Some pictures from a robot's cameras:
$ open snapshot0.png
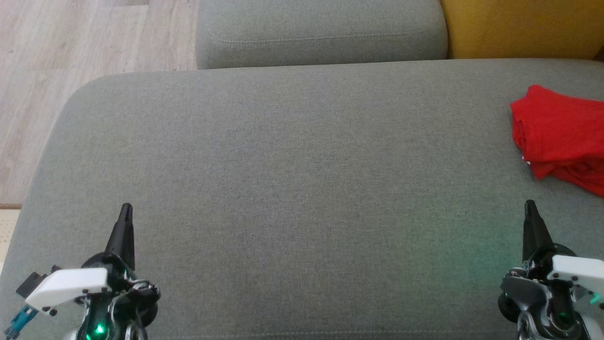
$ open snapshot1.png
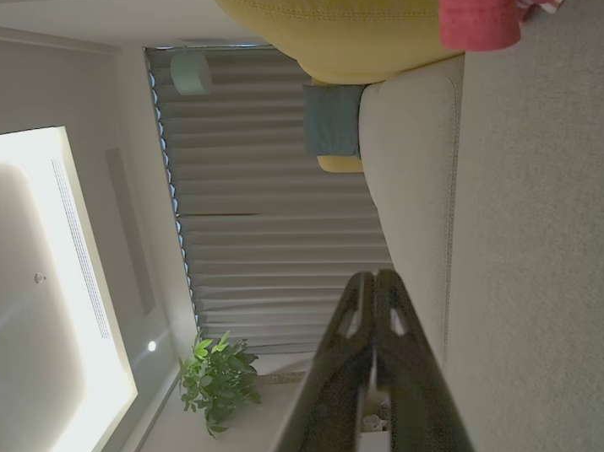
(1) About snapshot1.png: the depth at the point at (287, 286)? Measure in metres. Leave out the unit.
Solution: 4.24
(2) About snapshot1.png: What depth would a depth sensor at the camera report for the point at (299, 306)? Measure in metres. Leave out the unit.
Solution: 4.30
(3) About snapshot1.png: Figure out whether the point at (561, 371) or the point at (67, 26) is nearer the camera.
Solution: point at (561, 371)
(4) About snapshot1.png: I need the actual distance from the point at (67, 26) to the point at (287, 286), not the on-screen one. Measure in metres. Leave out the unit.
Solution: 2.65
